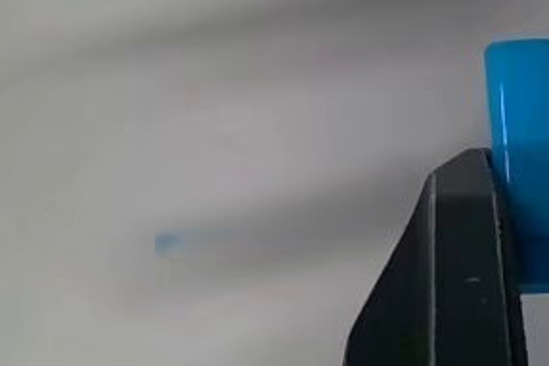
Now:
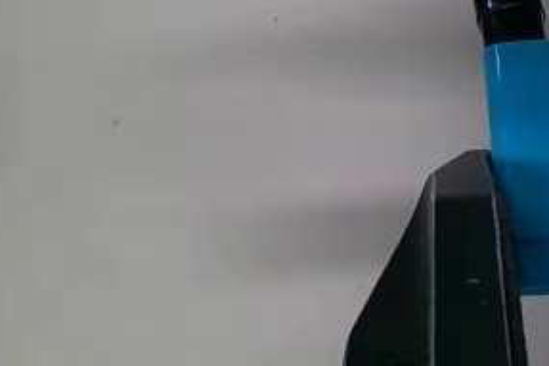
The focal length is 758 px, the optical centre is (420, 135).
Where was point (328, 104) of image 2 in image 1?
out of view
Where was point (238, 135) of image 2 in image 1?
out of view
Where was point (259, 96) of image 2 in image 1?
out of view
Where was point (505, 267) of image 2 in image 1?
on the gripper
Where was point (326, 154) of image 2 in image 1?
out of view
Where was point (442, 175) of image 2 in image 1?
on the gripper
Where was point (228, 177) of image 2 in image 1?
out of view
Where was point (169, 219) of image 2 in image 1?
out of view
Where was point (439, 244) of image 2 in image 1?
on the gripper
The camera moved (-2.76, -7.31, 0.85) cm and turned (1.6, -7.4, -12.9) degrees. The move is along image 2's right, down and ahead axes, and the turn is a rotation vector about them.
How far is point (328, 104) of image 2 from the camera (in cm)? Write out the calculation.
In image 1: out of view, so can't triangulate
Depth by eye ~ 16.4 cm
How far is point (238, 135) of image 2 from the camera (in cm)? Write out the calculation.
In image 1: out of view, so can't triangulate
Depth by eye ~ 16.0 cm
